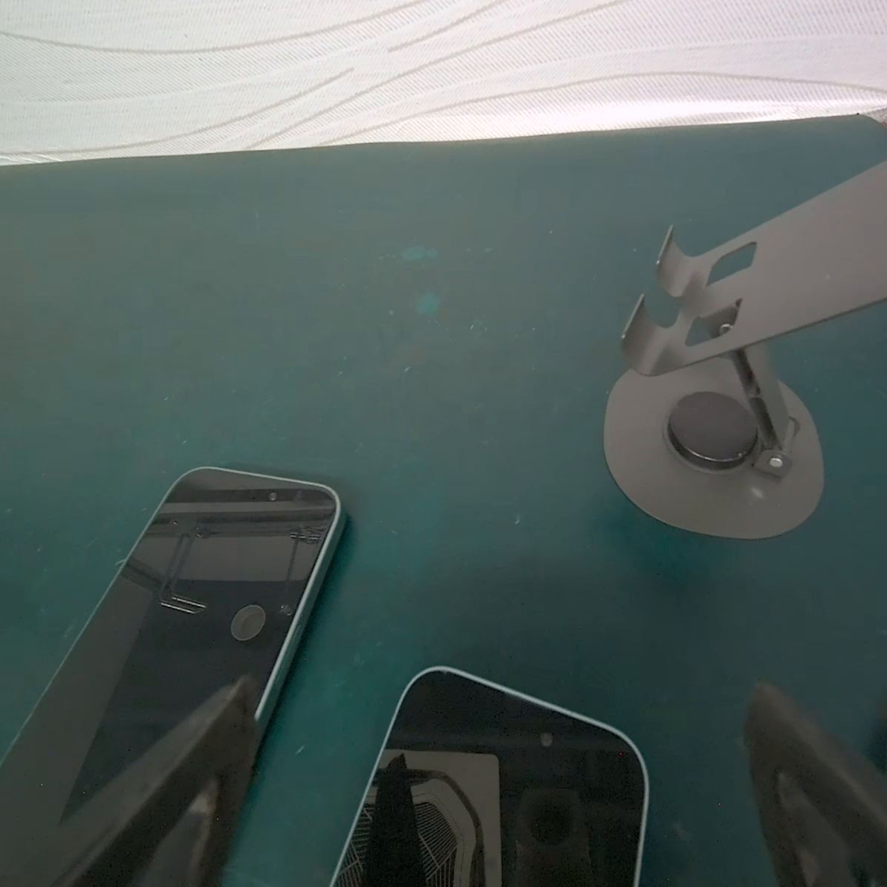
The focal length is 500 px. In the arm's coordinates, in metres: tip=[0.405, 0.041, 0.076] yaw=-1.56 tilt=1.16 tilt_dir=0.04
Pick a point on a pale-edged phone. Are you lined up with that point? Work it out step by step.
Pale-edged phone: pixel (501, 792)
Where the gripper would land if it went straight down: (505, 769)
Error right in the picture: about -0.001 m
Error up in the picture: about -0.006 m
Picture right, in the arm's axes = (cos(yaw), sin(yaw)) = (cos(-1.56), sin(-1.56)) = (0.011, -1.000)
Picture up, in the arm's axes = (-sin(yaw), cos(yaw)) = (1.000, 0.011)
Move = error right * picture right + error up * picture up = -0.001 * (0.011, -1.000) + (-0.006) * (1.000, 0.011) = (-0.006, 0.001) m
Goal = tip + move = (0.405, 0.041) + (-0.006, 0.001) = (0.399, 0.042) m
Distance to move = sqrt((-0.006)^2 + 0.001^2) = 0.006 m
Lined up (within 0.02 m)? 0.006 < 0.02, so yes
